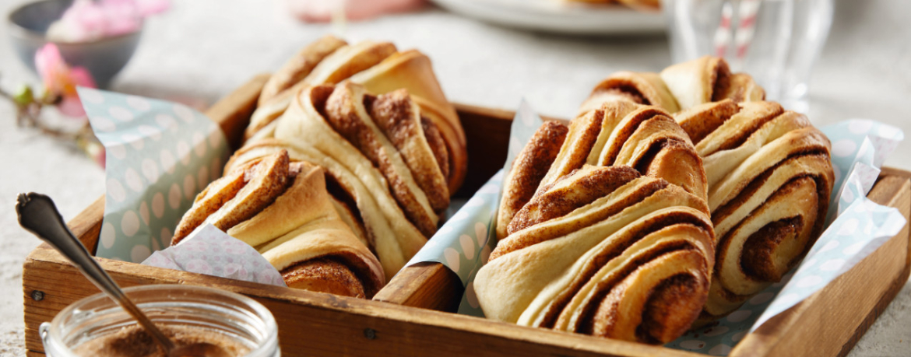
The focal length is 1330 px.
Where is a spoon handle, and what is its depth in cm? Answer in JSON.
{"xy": [78, 254], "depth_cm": 52.3}
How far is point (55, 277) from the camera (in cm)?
59.6
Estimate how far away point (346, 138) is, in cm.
70.3
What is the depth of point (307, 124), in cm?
70.2
